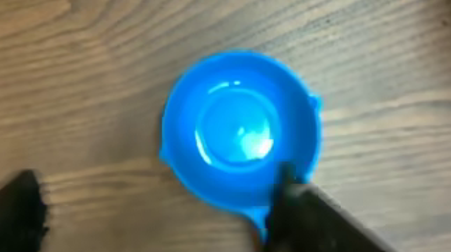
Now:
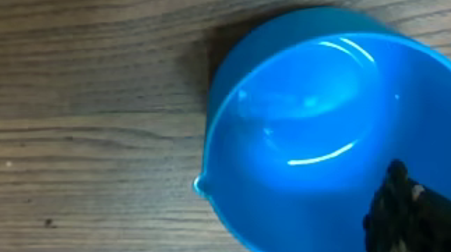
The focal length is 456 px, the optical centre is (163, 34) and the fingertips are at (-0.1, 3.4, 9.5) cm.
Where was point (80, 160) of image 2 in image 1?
[101, 200]
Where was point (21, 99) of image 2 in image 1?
[64, 158]
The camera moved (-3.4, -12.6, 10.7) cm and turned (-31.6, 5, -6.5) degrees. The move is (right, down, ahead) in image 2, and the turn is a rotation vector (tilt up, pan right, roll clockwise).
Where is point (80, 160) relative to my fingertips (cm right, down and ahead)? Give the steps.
Same point in image 1: (101, 200)
Lens distortion: small
Without the rotation = (101, 200) rotated by (31.6, -5, 6.5) degrees = (58, -69)
Parallax in y = -69 - 160 = -229 px
Pixels from centre = -69 - 34 = -103 px
Depth = (focal length · move down - pixels from centre · move ahead) / parallax = (456 · (-12.6) - (-103) · 10.7) / (-229) = (-5745.6 - (-1102.1)) / (-229) = -4643.5 / (-229) = 20.3 cm
Right of the camera = (x - centre x) · depth / focal length = (80 - 163) · 20.3 / 456 = -3.7 cm
Down from the camera = (y - centre y) · depth / focal length = (160 - 34) · 20.3 / 456 = 5.6 cm
From the fingertips = (right, down, depth) - fingertips = (-3.7, 5.6, 20.3) - (-0.1, 3.4, 9.5) = (-3.6, 2.2, 10.8) cm
Would closing now pinch that exact spot? no
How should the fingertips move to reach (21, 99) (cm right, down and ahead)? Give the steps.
Same point in image 1: (64, 158)
Lens distortion: small
Without the rotation = (64, 158) rotated by (31.6, -5, 6.5) degrees = (20, -115)
Parallax in y = -115 - 99 = -214 px
Pixels from centre = -115 - 34 = -149 px
Depth = (focal length · move down - pixels from centre · move ahead) / parallax = (456 · (-12.6) - (-149) · 10.7) / (-214) = (-5745.6 - (-1594.3)) / (-214) = -4151.3 / (-214) = 19.4 cm
Right of the camera = (x - centre x) · depth / focal length = (21 - 163) · 19.4 / 456 = -6.0 cm
Down from the camera = (y - centre y) · depth / focal length = (99 - 34) · 19.4 / 456 = 2.8 cm
From the fingertips = (right, down, depth) - fingertips = (-6.0, 2.8, 19.4) - (-0.1, 3.4, 9.5) = (-5.9, -0.6, 9.9) cm
Would closing now pinch that exact spot? no
